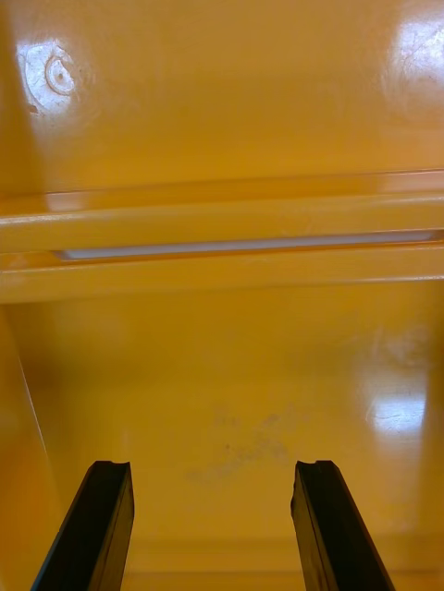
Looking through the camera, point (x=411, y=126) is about 186 mm away.
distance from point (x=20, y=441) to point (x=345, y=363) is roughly 217 mm
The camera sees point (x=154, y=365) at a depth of 235 mm.
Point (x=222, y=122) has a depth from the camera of 187 mm.
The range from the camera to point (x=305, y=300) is 219 mm.
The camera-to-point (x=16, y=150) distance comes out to 193 mm.
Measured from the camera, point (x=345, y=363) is 232 mm away.
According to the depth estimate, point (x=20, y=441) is 237 mm from the camera.
